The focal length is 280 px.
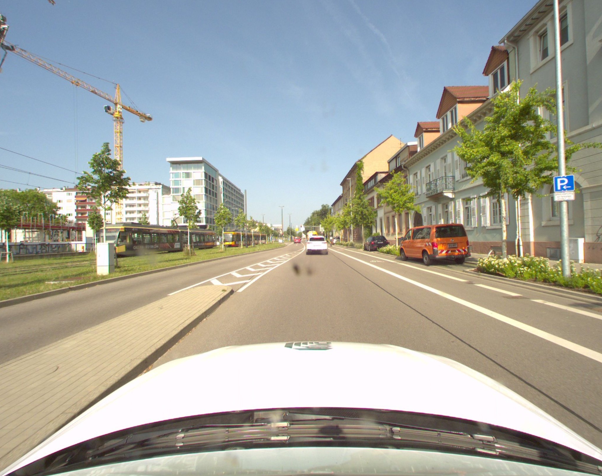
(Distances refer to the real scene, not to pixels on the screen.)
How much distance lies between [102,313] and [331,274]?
8032 mm

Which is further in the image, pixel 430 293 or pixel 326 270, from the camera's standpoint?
pixel 326 270

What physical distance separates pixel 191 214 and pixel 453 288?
66.6ft

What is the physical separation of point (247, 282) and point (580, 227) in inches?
523

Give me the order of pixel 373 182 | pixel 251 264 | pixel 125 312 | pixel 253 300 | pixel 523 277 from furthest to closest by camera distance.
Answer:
pixel 373 182, pixel 251 264, pixel 523 277, pixel 253 300, pixel 125 312

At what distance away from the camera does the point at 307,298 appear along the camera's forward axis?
7186 millimetres

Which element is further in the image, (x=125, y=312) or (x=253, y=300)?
(x=253, y=300)

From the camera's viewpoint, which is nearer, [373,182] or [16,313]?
[16,313]

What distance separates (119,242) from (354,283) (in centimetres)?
2757

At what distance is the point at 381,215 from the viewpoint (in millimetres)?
39022

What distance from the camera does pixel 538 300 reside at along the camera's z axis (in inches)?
263

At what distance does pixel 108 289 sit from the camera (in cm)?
892

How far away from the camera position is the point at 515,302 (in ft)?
21.2

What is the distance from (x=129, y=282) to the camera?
34.0ft

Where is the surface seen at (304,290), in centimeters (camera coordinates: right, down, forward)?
(11, 150, 837)

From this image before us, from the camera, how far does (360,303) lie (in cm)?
655

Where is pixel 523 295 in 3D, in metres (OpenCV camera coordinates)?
(5.65, 1.44, 7.20)

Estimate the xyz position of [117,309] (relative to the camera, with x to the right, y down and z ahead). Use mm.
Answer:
(-4087, 1560, 6402)

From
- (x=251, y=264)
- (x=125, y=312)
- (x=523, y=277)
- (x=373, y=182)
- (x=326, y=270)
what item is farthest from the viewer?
(x=373, y=182)

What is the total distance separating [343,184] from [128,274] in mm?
61403

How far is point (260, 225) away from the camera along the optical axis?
63205 mm

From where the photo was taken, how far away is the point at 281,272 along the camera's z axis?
12772 millimetres

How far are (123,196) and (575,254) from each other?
19940mm
